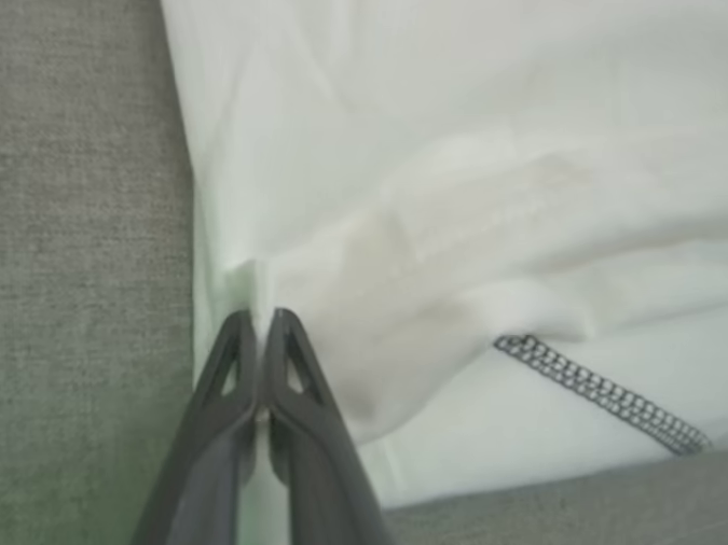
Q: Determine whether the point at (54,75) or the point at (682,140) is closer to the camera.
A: point at (54,75)
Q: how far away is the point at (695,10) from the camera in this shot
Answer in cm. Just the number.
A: 22.0
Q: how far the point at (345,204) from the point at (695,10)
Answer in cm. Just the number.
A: 17.2
